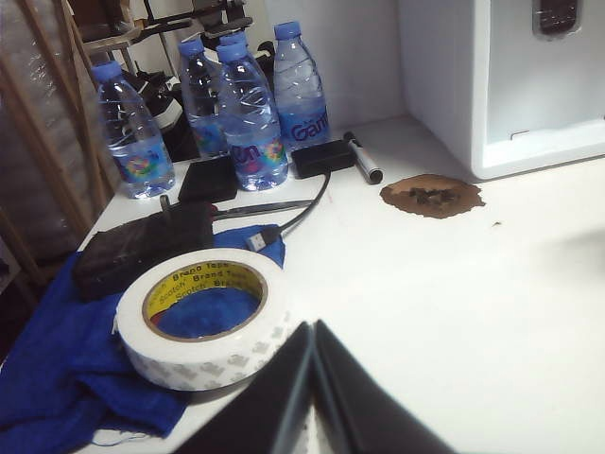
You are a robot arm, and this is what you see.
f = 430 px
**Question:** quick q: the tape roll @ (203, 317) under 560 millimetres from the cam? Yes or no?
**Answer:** yes

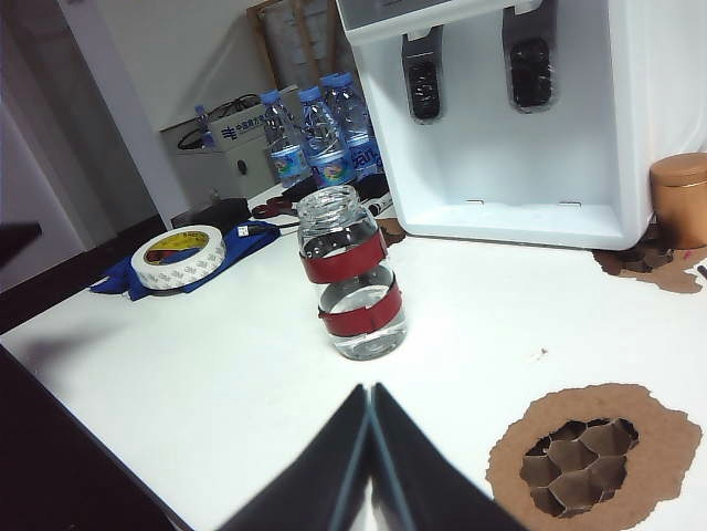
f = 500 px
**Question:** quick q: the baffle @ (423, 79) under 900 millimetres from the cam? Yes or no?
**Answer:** yes

